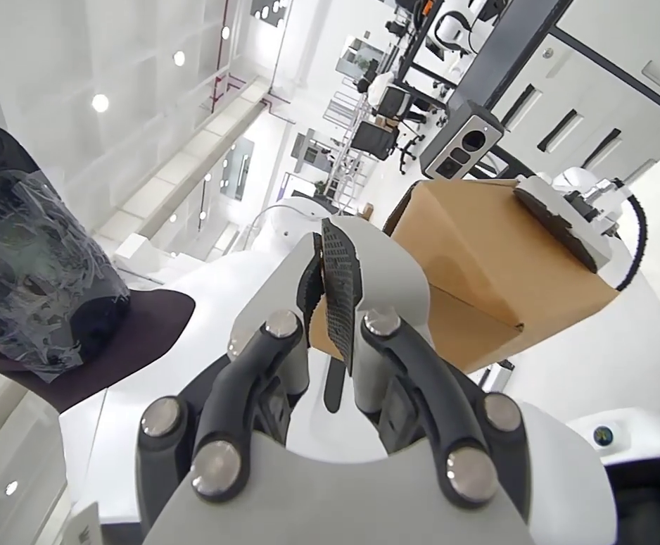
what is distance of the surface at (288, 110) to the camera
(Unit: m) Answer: Approximately 6.677 meters
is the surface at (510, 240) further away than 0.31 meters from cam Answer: No
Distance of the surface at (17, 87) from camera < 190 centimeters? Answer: No
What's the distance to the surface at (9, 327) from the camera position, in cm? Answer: Approximately 26.6 centimeters
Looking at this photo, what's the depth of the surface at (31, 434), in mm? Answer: Approximately 4465 millimeters
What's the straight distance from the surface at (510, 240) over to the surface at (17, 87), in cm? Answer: Approximately 503.3 centimeters
